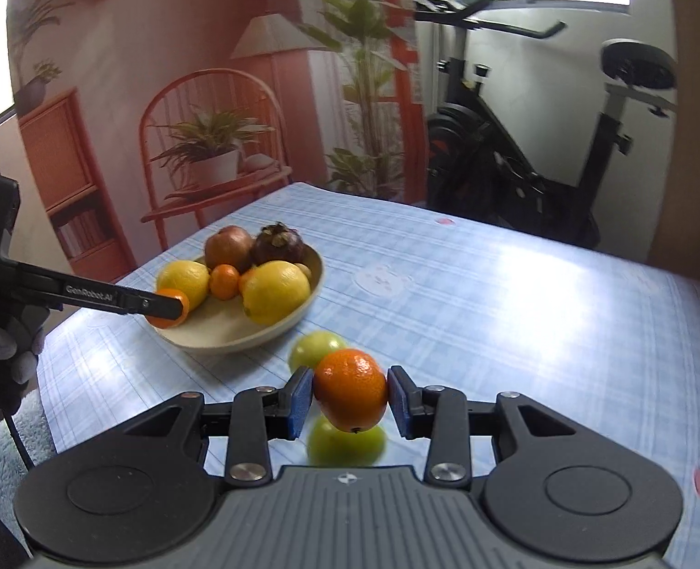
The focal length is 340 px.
[INFO] depth separation the exercise bike located at column 597, row 156 to the surface at column 399, row 104: 13.7 inches
[INFO] depth reading for the surface at column 65, row 298: 6.2 inches
[INFO] which farther the worktop located at column 511, row 308 vs the surface at column 554, row 171: the surface at column 554, row 171
